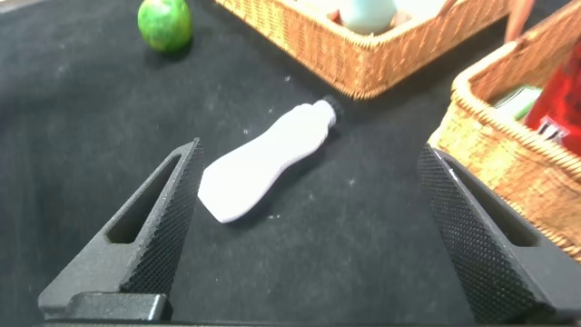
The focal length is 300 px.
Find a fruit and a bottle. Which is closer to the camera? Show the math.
Fruit: pixel (163, 22), depth ≈ 36.0 cm
Bottle: pixel (263, 163), depth ≈ 23.9 cm
Comparison: 23.9 < 36.0
Closer to the camera: bottle
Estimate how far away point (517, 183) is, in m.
0.209
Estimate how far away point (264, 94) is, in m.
0.333
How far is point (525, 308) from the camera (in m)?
0.069
